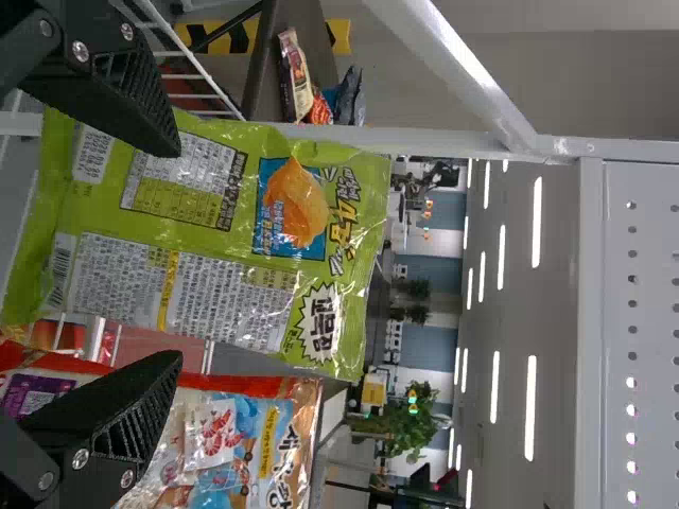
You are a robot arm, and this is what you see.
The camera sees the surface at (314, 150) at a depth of 26.0cm.
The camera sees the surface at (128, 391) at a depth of 13.1cm.
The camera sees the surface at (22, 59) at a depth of 8.6cm.
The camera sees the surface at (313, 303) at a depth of 25.7cm.
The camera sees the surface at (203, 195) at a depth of 24.3cm.
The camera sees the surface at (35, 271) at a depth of 24.8cm.
